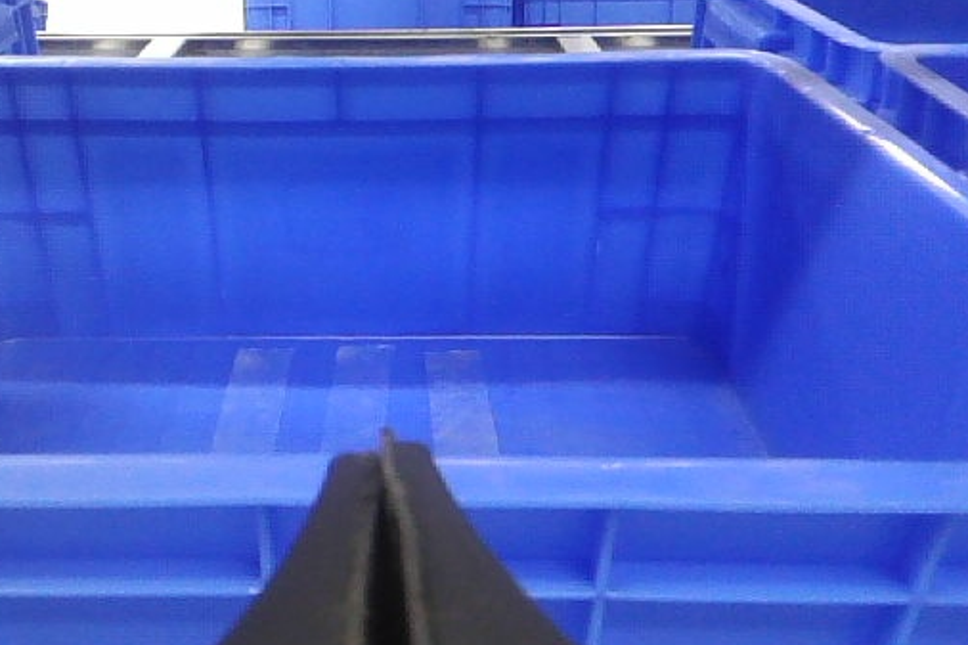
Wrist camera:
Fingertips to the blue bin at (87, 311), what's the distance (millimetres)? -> Roughly 419 millimeters
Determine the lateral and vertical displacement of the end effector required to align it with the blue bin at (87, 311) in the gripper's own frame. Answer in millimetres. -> 151 millimeters left; 131 millimeters down
